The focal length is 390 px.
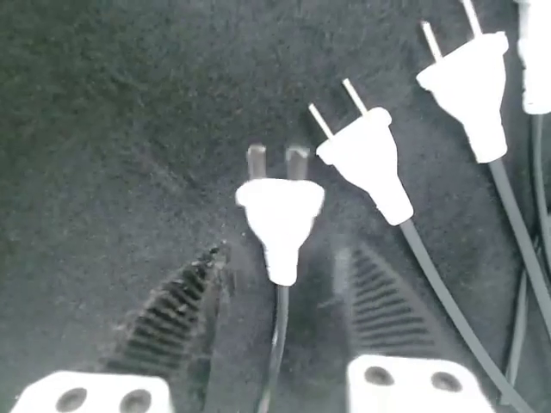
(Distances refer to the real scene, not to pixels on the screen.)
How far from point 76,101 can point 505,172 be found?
0.472ft

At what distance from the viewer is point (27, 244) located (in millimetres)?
132

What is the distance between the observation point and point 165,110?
121mm

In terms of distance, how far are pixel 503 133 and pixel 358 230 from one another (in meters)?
0.059

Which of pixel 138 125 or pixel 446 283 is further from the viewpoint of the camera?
pixel 446 283

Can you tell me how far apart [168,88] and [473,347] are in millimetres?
152

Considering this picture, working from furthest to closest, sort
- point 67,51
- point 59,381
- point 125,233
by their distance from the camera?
point 125,233 → point 67,51 → point 59,381

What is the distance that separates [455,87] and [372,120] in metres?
0.028

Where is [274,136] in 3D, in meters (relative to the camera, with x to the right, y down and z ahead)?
(-0.003, -0.023, 0.127)

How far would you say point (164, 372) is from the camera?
8.2 centimetres

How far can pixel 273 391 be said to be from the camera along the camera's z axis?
161 millimetres

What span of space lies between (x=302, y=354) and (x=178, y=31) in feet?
0.410

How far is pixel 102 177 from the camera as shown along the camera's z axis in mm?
127

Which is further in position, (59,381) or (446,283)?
(446,283)

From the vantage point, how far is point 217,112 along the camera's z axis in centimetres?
12.3

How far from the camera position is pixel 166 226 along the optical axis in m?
0.134

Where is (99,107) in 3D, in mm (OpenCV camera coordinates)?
(-57, -30, 119)

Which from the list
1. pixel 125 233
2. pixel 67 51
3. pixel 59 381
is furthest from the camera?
pixel 125 233

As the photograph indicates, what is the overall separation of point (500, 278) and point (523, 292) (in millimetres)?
12

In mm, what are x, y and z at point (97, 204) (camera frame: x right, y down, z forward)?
(-62, -1, 129)

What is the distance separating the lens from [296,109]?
4.90 inches

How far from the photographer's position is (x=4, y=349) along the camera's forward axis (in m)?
0.145

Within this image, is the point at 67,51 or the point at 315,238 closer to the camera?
the point at 67,51
